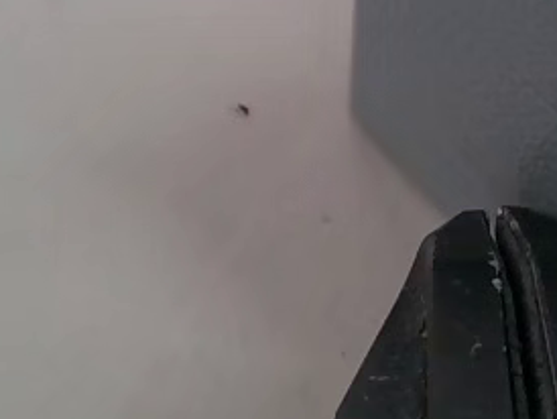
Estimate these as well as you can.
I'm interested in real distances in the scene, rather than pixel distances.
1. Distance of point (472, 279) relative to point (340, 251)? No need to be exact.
approx 42 millimetres
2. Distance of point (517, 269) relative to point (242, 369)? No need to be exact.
approx 46 millimetres
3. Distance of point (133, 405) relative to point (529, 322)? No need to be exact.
approx 59 millimetres
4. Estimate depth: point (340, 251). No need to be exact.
About 117 millimetres from the camera.
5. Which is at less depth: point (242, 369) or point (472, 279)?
Point (472, 279), I think.
